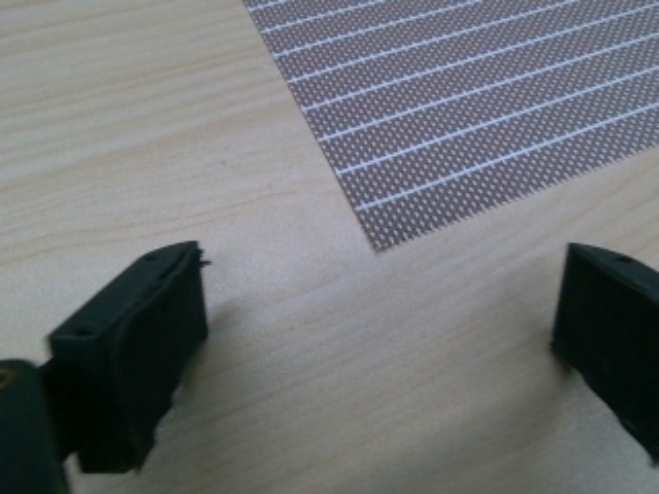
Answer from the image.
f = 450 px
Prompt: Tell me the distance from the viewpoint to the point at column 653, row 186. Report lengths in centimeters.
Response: Roughly 11.8 centimeters.

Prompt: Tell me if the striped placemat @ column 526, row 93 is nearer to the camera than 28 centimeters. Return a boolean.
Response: True

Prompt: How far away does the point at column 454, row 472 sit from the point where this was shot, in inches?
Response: Roughly 3.4 inches.

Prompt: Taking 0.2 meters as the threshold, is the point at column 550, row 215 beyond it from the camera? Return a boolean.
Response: False

